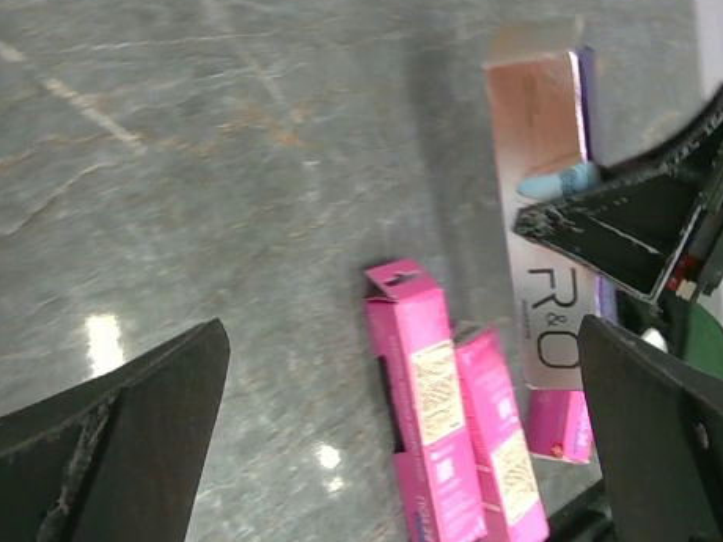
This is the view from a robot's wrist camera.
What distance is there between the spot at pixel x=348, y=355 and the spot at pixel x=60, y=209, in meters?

0.167 meters

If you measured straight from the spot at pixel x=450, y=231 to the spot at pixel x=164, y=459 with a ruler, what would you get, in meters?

0.319 meters

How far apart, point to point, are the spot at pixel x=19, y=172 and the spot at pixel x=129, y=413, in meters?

0.190 meters

